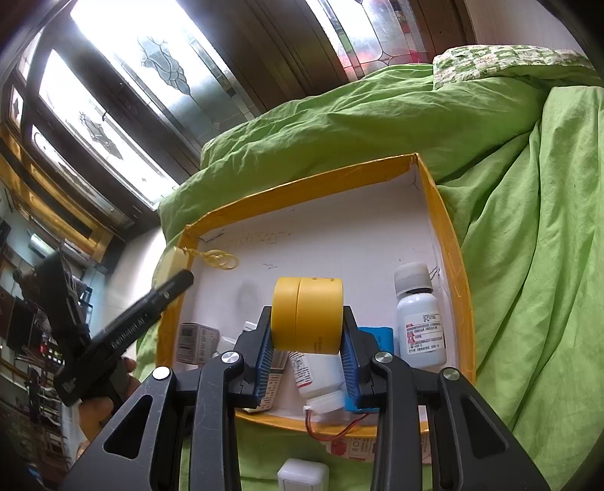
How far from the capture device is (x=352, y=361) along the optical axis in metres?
0.078

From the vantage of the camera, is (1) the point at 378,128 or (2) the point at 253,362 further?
(1) the point at 378,128

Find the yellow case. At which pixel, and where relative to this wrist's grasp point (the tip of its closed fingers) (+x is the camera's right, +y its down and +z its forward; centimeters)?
[170, 263], offset (-13.5, -2.9, 7.7)

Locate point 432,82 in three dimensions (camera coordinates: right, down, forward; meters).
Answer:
(0.201, -0.270, 0.243)

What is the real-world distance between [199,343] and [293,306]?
17.1cm

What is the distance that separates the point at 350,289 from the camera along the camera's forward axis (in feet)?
0.664

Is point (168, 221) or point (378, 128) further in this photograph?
point (168, 221)

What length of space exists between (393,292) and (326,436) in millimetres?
125

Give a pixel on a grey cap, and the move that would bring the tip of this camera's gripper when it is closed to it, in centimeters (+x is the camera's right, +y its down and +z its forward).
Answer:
(413, 277), offset (7.8, -2.1, 2.5)

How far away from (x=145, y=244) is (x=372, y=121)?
2129 millimetres

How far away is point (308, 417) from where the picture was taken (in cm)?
13.3

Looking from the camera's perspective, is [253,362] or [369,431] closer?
[253,362]

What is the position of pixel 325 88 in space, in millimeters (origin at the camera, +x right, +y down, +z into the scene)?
(89, -675, 755)

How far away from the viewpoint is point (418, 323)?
0.449 ft

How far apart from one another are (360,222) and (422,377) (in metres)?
0.176

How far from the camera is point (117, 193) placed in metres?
1.410

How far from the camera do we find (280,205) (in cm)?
27.0

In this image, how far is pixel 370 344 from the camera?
0.285 ft

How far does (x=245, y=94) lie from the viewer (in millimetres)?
815

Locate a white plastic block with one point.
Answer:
[302, 476]
